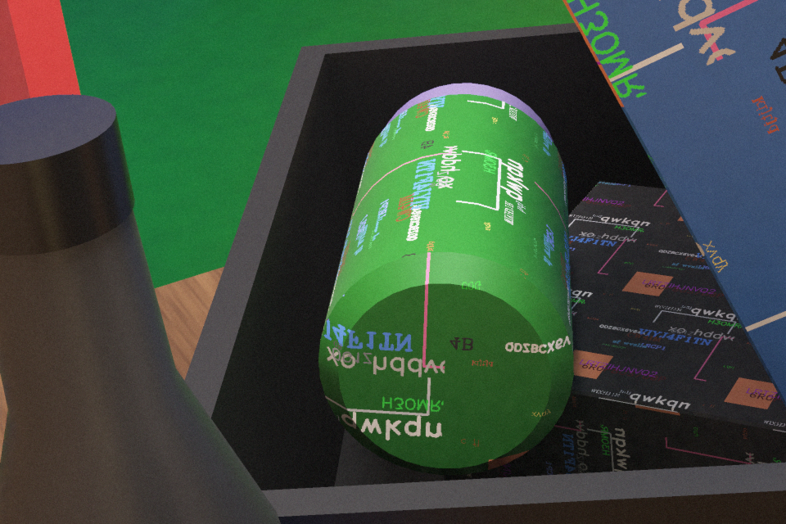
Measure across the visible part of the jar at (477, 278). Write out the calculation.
True size ~ 6.7 cm
Edge pixels: (335, 283), (569, 275)
Apparent size = sqrt((569 - 335)**2 + (283 - 275)**2) = 234 px
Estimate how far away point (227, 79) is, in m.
3.052
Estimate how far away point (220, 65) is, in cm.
312.7
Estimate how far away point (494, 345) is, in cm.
42.6
